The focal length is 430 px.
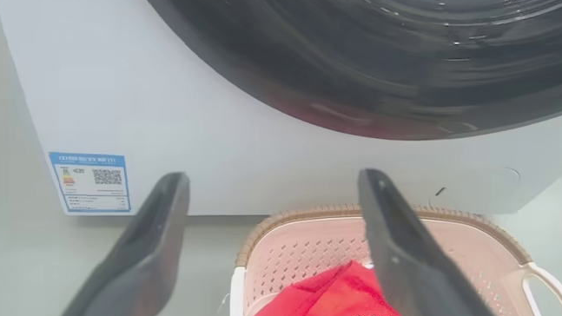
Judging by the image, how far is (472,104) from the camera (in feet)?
1.095

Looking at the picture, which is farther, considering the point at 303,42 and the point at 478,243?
the point at 478,243

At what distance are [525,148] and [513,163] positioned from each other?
2.8cm

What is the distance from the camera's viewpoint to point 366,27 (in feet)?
0.975

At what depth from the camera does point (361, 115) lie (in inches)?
13.26

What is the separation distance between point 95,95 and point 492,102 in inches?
12.39

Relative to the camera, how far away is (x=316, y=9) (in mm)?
280

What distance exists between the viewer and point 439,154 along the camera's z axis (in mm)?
464

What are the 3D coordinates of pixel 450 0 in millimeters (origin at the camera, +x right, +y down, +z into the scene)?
(122, -114, 305)

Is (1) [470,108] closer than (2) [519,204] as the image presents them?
Yes

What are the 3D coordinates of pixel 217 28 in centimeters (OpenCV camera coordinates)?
(-4.0, -8.2, 26.8)

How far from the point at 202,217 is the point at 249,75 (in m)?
0.298

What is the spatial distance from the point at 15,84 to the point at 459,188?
0.641 meters

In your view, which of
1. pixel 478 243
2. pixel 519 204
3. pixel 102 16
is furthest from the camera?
pixel 519 204

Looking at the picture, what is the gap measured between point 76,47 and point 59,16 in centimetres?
2.6

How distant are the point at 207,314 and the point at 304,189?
0.177 m

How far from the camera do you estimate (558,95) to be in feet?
1.067

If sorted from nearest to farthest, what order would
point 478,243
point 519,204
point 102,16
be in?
point 102,16 < point 478,243 < point 519,204

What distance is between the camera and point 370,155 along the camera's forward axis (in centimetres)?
45.2

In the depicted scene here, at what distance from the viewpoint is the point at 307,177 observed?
1.554 feet

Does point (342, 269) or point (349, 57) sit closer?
point (349, 57)

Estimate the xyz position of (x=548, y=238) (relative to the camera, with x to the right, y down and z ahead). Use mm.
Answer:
(410, 124, 651)

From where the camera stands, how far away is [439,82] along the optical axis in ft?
1.053
